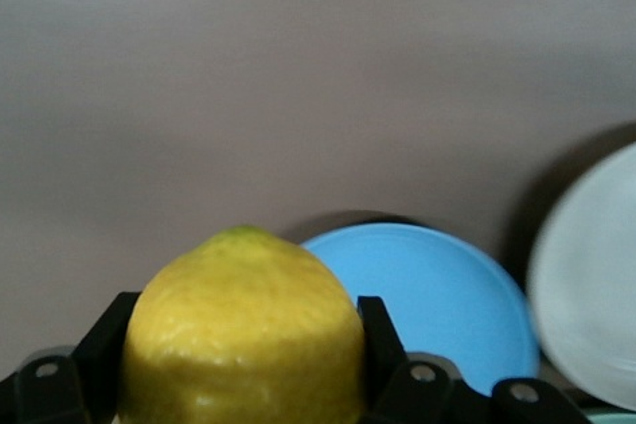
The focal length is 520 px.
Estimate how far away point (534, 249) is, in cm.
34.6
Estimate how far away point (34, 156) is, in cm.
36.0
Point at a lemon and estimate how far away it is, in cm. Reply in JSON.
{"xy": [244, 351], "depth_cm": 11.1}
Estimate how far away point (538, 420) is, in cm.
9.5
